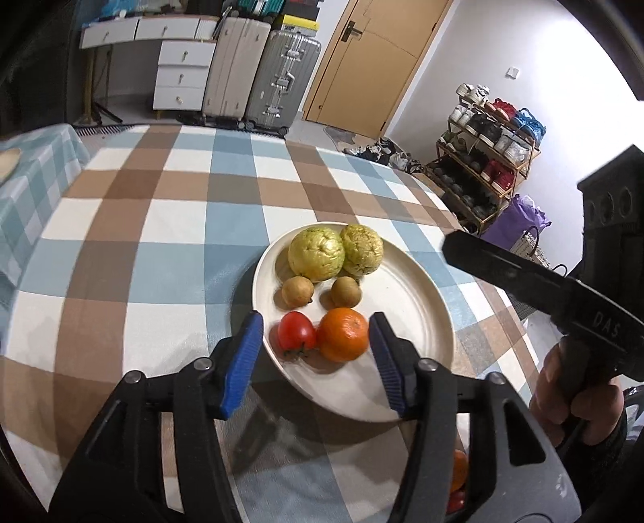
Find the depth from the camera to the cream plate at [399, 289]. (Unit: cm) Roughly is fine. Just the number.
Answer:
26
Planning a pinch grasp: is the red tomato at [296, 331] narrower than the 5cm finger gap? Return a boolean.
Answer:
True
